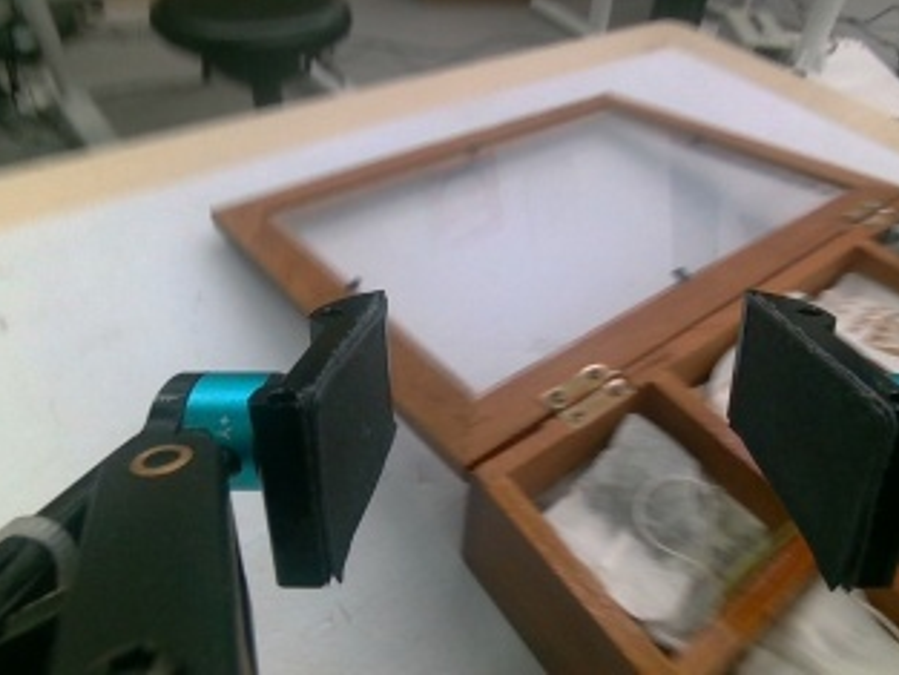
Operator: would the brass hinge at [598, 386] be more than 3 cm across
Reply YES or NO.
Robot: NO
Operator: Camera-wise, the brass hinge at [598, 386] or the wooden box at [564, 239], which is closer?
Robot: the brass hinge
